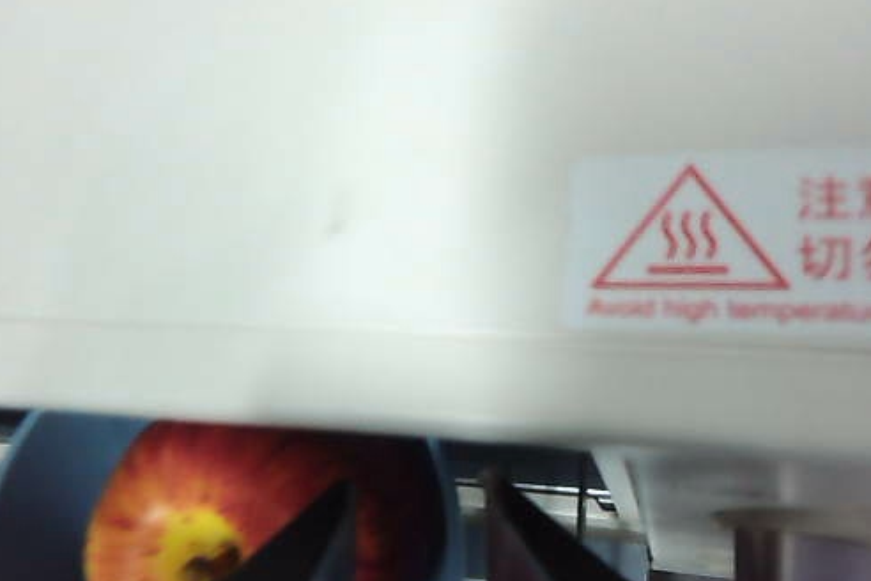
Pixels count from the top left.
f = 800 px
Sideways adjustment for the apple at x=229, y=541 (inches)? Left by 1.4 inches
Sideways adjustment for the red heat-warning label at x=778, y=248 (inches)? Right by 1.4 inches
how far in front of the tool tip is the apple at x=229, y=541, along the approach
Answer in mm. About 10 millimeters
